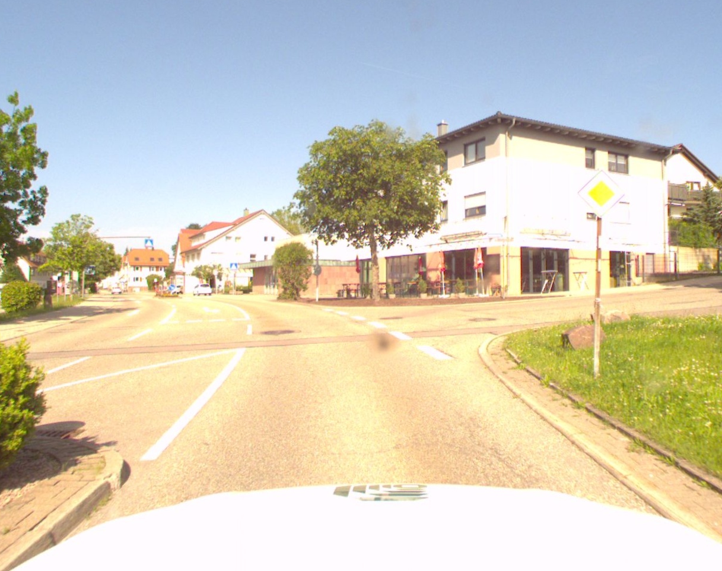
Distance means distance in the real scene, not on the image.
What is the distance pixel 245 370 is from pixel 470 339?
533cm

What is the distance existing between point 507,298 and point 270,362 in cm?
1639

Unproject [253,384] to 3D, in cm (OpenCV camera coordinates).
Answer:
(-152, 139, 831)

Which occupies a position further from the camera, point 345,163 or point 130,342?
point 345,163

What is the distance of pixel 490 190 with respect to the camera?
29.5m

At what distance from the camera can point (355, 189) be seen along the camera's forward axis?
2547 cm

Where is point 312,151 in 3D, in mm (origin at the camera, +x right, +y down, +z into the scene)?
(-2202, -6068, 26052)

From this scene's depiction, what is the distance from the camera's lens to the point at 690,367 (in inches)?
277

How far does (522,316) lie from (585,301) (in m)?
5.48

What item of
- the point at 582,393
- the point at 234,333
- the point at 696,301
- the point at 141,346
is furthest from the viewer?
the point at 696,301

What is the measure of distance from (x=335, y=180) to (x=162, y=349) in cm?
1402

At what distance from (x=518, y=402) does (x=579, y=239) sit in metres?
27.0

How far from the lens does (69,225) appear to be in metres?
44.3

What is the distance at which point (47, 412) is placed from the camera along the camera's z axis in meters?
4.18

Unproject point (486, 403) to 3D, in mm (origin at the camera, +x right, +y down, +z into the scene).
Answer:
(1449, 1330, 6628)

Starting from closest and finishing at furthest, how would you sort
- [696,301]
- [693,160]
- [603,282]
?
[696,301]
[603,282]
[693,160]

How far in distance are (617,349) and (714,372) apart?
5.78ft

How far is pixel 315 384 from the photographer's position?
805 cm

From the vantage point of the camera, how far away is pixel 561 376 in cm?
701

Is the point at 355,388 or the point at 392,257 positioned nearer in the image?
the point at 355,388

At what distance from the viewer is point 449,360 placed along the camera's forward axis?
9.84 m

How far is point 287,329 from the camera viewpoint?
16815 mm

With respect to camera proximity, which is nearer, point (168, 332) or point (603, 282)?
point (168, 332)
